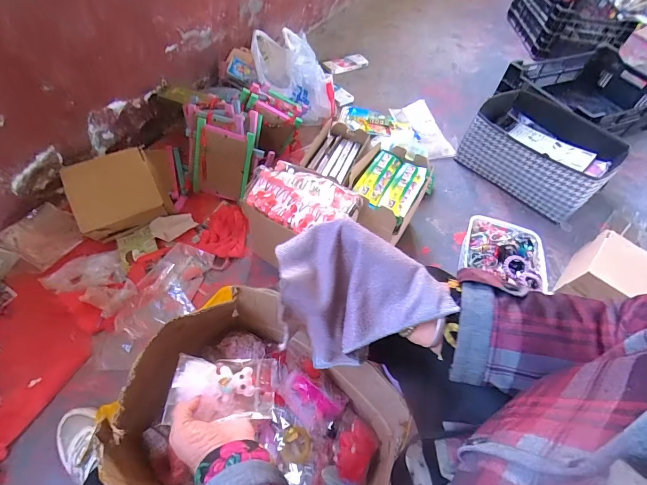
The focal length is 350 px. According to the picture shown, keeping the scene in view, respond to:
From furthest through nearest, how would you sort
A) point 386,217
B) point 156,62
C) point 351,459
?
point 156,62 → point 386,217 → point 351,459

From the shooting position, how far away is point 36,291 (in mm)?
827

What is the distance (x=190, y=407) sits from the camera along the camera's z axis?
0.403m

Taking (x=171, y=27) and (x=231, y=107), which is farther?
(x=171, y=27)

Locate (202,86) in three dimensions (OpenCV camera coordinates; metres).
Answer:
(-0.460, -0.597, 1.328)

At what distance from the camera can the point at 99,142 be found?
1.050 metres

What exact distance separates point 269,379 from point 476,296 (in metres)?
0.443

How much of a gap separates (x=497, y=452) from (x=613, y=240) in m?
0.944

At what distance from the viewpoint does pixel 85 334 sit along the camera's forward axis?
775mm

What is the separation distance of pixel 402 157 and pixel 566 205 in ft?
1.881

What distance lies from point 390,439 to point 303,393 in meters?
0.166

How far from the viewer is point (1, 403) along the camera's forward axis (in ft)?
2.217

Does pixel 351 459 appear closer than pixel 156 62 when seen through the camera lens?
Yes

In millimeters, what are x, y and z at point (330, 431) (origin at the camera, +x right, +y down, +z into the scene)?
(13, 335, 617)

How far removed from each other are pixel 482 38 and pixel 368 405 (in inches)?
85.13

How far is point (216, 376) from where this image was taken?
45.5cm

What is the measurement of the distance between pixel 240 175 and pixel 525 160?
85.9 centimetres

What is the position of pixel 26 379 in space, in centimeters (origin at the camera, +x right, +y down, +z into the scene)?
(-60.5, 28.0, 71.0)

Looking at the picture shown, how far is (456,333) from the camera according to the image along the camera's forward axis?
1.109ft

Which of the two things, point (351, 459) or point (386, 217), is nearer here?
point (351, 459)

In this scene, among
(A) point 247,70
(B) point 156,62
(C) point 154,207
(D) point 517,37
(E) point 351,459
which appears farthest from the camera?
(D) point 517,37

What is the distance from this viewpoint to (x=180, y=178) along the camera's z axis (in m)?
1.076

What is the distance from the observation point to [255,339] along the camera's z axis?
69.6 centimetres
